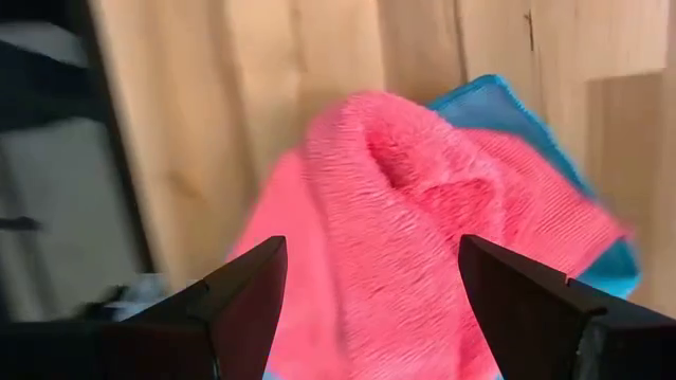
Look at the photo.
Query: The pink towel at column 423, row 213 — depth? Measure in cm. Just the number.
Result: 15.1
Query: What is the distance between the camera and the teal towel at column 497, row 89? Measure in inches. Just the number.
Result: 6.7
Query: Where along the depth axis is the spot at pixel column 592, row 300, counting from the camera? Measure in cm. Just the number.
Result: 6.4
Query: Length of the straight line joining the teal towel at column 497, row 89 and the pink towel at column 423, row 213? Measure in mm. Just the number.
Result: 77
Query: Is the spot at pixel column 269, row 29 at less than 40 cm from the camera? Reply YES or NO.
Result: YES
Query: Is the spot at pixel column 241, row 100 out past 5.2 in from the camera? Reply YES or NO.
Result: YES
